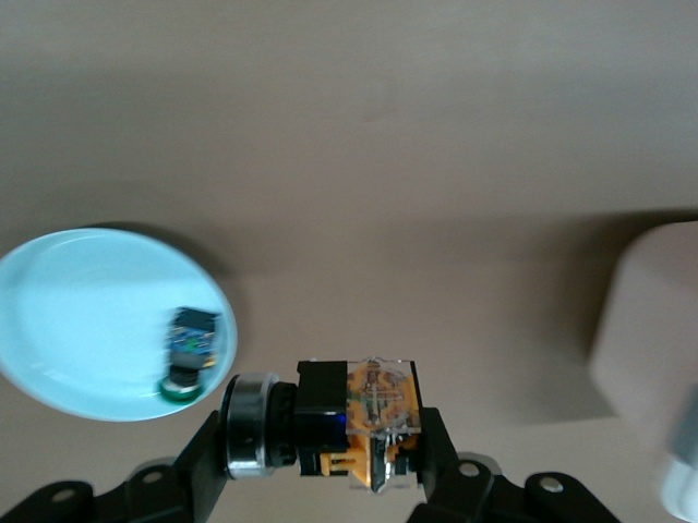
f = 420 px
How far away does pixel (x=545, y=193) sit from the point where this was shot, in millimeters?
Approx. 356 millimeters.
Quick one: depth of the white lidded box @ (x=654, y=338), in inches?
Approx. 13 inches.
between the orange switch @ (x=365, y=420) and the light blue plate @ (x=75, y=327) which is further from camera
The light blue plate.
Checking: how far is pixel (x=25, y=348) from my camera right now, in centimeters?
Approx. 35 centimeters.
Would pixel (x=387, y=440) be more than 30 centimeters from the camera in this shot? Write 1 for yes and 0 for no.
0
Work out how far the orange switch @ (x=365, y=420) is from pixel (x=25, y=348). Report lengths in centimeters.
Approx. 35 centimeters.
